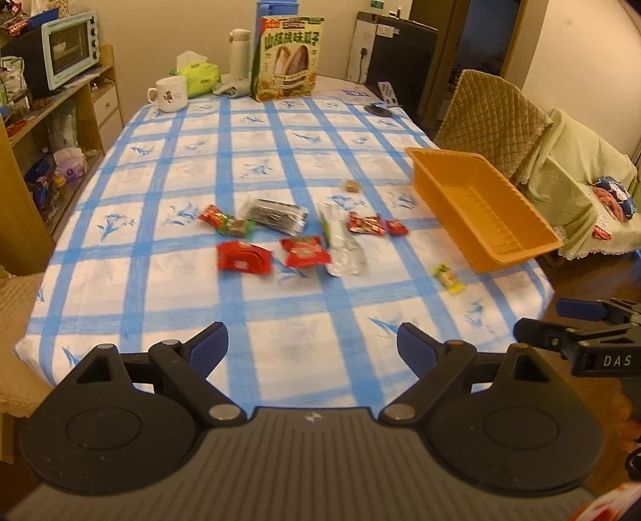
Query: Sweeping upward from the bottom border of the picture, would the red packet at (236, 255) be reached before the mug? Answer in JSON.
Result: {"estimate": "yes"}
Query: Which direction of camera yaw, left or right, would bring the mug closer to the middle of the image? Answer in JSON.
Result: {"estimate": "left"}
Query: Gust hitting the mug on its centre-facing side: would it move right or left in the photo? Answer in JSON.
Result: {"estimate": "left"}
